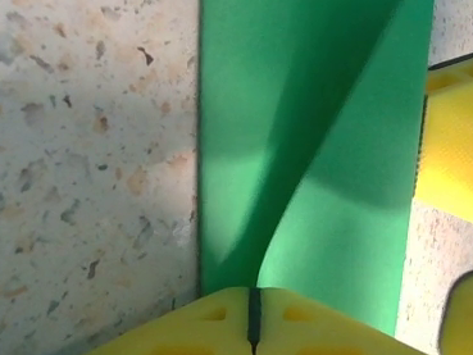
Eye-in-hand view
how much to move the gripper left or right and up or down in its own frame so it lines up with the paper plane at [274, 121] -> Shift 0.3 centimeters right and 3.1 centimeters up.
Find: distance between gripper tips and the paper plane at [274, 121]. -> 3.7 centimeters from the fingertips.
